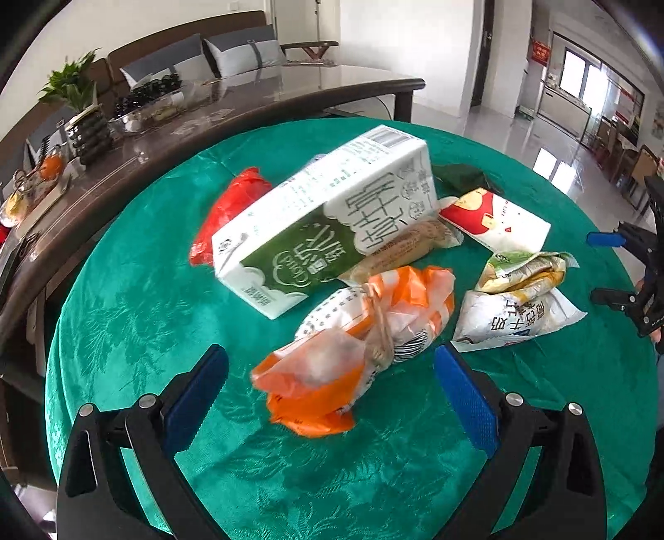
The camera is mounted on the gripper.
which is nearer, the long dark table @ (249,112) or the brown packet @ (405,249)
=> Should be the brown packet.
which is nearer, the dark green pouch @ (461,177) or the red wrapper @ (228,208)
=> Should be the red wrapper.
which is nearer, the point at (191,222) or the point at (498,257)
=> Should be the point at (498,257).
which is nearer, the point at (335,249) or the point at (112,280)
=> Should be the point at (335,249).
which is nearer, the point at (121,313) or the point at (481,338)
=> Should be the point at (481,338).
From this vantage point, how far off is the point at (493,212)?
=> The point at (493,212) sits about 0.133m away.
